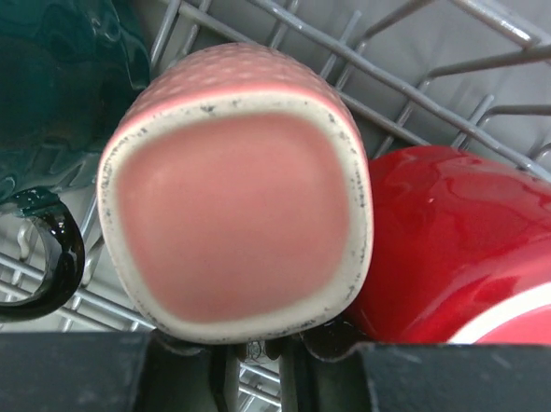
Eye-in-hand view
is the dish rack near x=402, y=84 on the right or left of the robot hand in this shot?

right

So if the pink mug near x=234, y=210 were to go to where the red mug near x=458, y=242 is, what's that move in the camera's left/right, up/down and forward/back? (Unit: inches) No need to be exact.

2 inches right, then 0 inches down, then 0 inches forward

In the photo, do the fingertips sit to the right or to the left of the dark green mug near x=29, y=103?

right

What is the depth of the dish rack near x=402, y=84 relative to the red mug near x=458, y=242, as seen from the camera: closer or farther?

farther

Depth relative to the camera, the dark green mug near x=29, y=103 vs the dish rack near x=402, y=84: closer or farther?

closer

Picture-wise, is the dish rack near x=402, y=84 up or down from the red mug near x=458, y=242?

up

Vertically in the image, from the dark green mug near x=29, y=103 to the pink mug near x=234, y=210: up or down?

down

